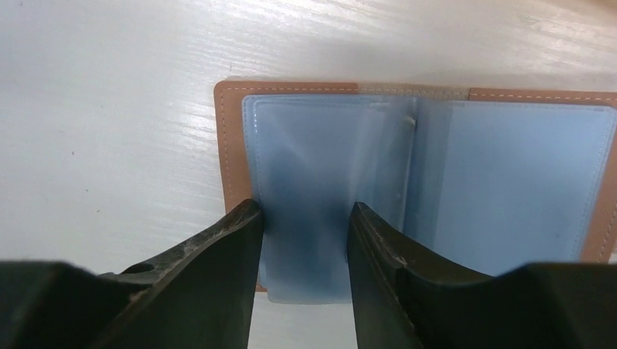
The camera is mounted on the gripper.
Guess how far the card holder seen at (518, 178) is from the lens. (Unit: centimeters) 13.8 centimeters
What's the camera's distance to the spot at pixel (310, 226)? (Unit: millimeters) 149 millimeters
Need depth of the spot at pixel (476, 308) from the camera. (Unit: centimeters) 4.4 centimeters
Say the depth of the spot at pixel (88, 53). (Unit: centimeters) 13.8 centimeters
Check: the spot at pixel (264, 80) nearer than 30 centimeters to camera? Yes
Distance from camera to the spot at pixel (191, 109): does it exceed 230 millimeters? No
